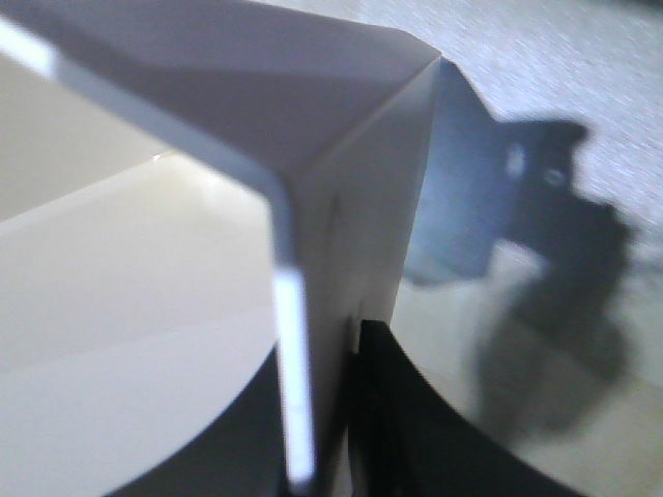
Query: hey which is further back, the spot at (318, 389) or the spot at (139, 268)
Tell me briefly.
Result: The spot at (139, 268) is the farther one.
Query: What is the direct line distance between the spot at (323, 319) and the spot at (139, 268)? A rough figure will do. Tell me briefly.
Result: The distance is about 0.30 meters.
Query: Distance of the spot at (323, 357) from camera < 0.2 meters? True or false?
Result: true
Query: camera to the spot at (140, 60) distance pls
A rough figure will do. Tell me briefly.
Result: 0.07 meters, roughly.
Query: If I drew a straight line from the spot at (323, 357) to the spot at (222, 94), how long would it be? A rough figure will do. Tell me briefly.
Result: 0.04 meters or so.
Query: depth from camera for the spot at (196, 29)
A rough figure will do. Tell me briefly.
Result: I'd estimate 0.10 meters.
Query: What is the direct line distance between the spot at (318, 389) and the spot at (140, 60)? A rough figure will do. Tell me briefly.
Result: They're about 0.06 meters apart.
